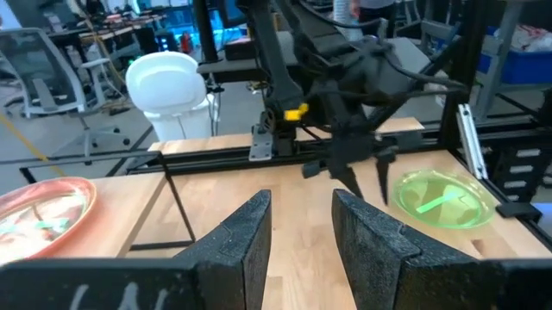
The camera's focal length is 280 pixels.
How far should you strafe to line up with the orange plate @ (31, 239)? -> 278 mm to the left
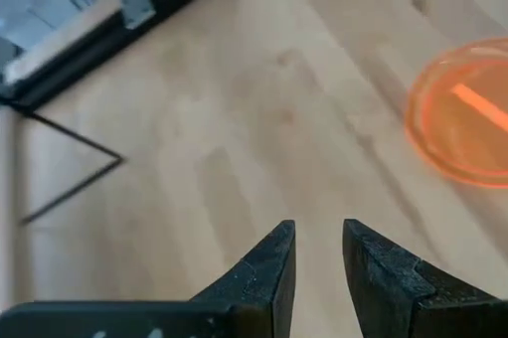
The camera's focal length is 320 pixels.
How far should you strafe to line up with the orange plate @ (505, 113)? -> 189 mm to the right
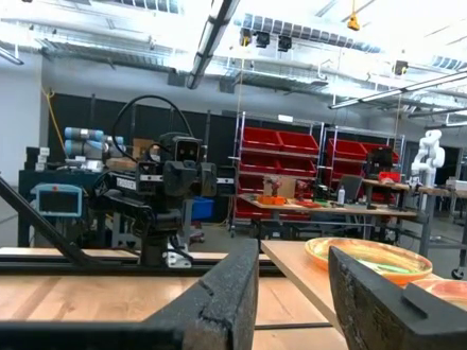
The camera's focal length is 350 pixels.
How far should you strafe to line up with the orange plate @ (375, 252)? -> 160 mm to the right
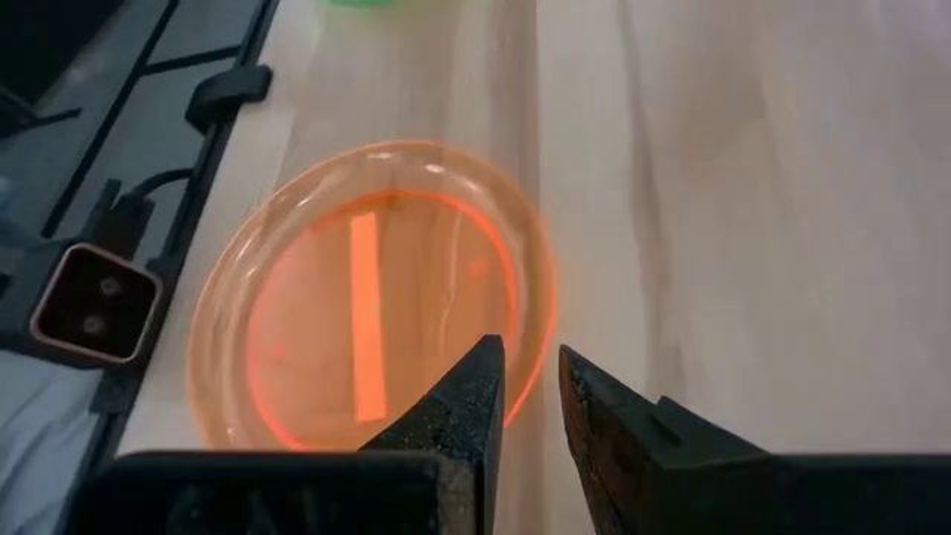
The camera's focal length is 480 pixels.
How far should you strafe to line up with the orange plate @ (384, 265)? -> 51 mm to the left
